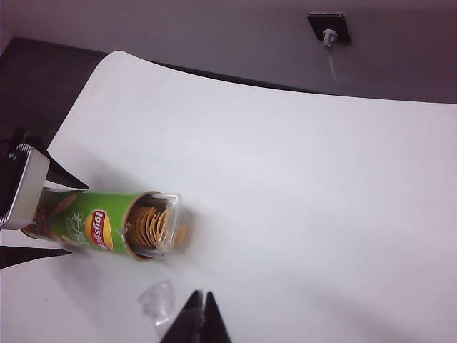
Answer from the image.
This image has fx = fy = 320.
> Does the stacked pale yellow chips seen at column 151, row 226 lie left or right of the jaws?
left
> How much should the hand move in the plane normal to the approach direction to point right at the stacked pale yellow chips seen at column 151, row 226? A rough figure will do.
left 7 centimetres and down 13 centimetres
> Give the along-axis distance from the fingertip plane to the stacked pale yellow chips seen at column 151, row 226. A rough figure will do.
around 18 centimetres
